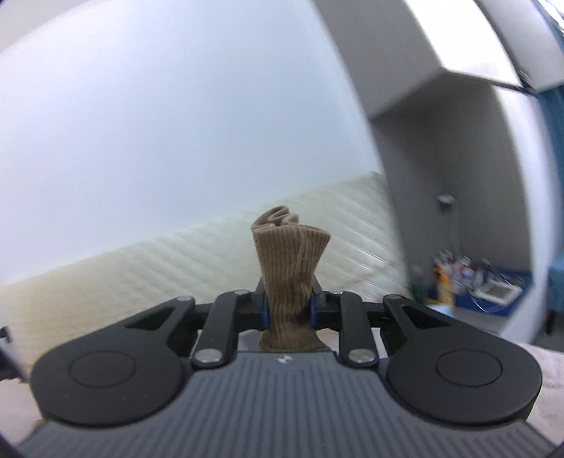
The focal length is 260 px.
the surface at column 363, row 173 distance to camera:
1108 millimeters
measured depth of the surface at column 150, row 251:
808 millimeters
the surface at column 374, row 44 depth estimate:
858 millimeters
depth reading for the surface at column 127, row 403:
35 millimeters
